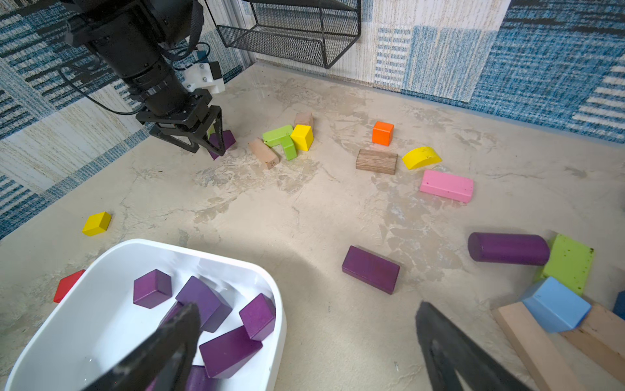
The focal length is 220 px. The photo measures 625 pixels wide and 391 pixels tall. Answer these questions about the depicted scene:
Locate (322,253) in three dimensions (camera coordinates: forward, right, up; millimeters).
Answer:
(287, 18, -72)

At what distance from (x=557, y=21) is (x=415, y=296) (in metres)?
0.394

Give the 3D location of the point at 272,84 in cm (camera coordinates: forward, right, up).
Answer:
(57.8, -9.6, 26.9)

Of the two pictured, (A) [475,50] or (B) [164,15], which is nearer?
(B) [164,15]

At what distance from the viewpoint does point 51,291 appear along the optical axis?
0.322 m

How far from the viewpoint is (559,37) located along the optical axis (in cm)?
30.4

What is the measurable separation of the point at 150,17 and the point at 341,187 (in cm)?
30.6

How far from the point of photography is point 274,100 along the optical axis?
528mm

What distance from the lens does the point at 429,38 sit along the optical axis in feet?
1.306

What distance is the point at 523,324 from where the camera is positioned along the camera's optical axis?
0.654ft

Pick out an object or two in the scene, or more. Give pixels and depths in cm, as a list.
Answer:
- purple cylinder (508,248): 22.7 cm
- purple bar (370,269): 25.1 cm

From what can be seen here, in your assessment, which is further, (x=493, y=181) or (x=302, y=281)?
(x=493, y=181)

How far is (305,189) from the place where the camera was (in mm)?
353

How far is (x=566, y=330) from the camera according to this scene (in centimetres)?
18.6

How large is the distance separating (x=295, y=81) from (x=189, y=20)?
31.9cm

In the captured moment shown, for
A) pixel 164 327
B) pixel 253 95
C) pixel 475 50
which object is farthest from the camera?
pixel 253 95

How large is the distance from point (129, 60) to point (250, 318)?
29.9cm

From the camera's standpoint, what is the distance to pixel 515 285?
0.231 m
